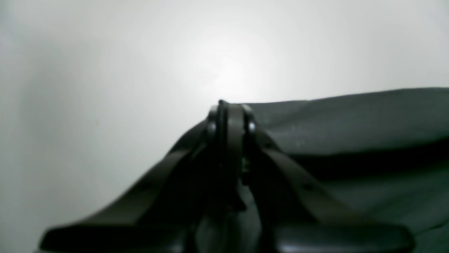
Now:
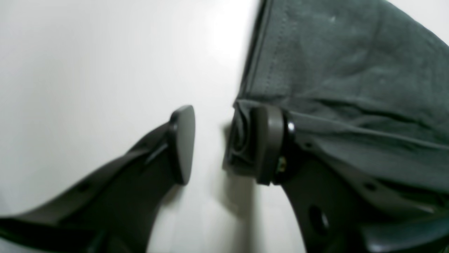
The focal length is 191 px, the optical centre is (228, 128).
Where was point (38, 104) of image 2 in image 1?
out of view
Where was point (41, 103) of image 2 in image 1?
out of view
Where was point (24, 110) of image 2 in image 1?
out of view
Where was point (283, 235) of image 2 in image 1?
out of view
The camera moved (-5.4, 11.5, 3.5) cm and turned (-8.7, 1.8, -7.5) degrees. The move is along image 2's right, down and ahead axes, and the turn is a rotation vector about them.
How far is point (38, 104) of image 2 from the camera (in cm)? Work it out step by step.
Match in image 1: out of view, so can't triangulate
Depth by eye ≈ 11.4 cm
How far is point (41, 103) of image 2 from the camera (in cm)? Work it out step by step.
Match in image 1: out of view, so can't triangulate
Depth by eye ≈ 11.4 cm
